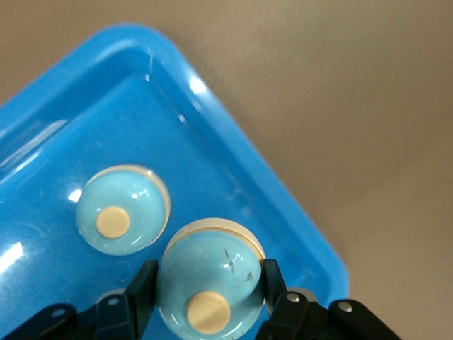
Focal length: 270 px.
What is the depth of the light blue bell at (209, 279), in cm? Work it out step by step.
True size: about 5.3 cm
Opposite edges: (156, 279), (262, 279)
Apparent size = 262 - 156 = 106 px
Distance from the camera = focal length * true size / apparent size = 270 * 5.3 / 106 = 13.5 cm
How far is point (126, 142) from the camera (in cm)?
20.5
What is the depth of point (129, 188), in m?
0.179
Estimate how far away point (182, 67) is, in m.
0.177
